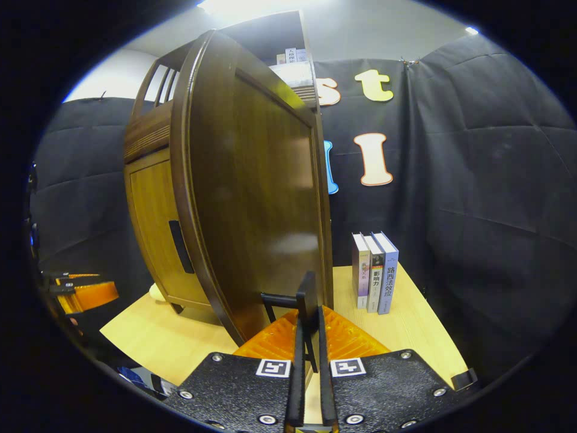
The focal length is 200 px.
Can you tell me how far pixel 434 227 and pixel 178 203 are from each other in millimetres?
903

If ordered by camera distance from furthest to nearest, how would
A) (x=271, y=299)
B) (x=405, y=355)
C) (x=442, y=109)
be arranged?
(x=442, y=109)
(x=271, y=299)
(x=405, y=355)

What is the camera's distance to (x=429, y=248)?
2.254 feet

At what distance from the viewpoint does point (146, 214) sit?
0.436 m

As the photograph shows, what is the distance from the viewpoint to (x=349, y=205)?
2.933 ft

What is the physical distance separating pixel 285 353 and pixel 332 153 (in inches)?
37.23

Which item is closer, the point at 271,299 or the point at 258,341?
the point at 258,341

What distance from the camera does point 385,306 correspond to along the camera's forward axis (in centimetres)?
40.3

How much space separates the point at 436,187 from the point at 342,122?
23.23 inches

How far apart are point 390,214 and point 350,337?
904mm

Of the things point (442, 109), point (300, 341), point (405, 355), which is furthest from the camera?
point (442, 109)

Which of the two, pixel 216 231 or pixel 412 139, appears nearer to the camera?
pixel 216 231

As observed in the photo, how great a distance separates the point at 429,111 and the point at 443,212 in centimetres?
58.0

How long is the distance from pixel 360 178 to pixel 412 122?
19.08 inches

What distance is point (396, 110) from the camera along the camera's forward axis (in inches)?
30.46

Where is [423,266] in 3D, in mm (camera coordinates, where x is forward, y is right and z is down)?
(713, 629, 266)

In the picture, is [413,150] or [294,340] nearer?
[294,340]

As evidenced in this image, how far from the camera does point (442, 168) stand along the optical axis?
0.606m

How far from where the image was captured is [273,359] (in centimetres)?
6.9

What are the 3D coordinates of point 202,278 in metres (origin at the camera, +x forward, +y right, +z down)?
(0.096, -0.050, 0.039)

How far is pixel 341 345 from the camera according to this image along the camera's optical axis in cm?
7.7

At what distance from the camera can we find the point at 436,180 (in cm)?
65.1

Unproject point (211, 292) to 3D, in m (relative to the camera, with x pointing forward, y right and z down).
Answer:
(0.098, -0.046, 0.049)
